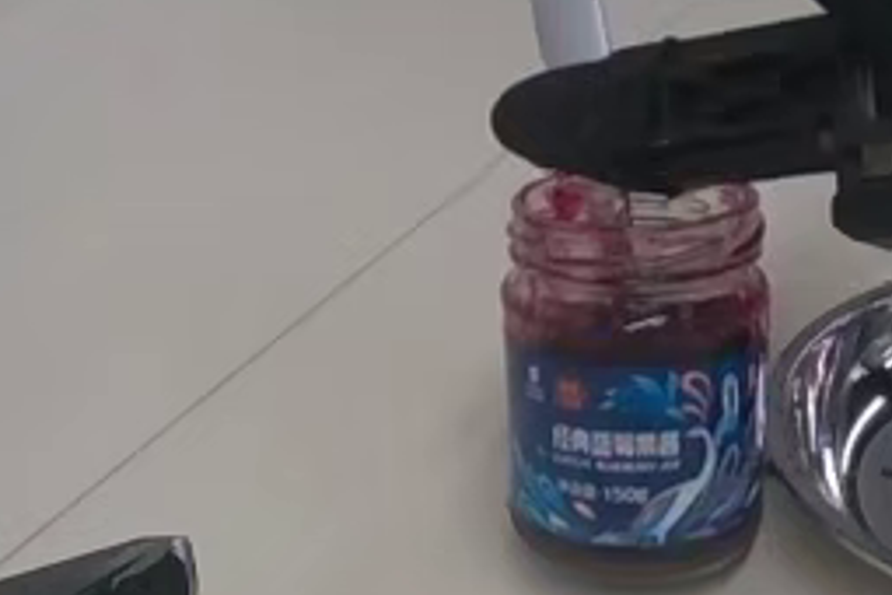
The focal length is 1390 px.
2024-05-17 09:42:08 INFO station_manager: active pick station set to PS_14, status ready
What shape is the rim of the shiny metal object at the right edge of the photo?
Round
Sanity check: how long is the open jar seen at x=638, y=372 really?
close to 8.2 centimetres
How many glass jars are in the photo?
There is one glass jar.
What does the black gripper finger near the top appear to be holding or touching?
A whitish handle
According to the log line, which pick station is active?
PS_14
